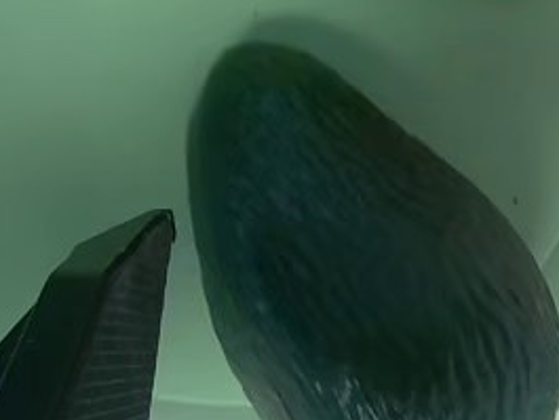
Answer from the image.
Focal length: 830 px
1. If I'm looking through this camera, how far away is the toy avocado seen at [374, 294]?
The depth is 11.6 cm.
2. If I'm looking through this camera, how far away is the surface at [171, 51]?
The depth is 17.7 cm.
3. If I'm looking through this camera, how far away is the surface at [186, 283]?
The depth is 18.4 cm.
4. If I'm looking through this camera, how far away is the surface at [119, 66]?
The depth is 17.7 cm.
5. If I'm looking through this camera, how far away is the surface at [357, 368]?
The depth is 11.5 cm.
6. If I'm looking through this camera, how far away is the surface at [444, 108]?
The depth is 18.2 cm.
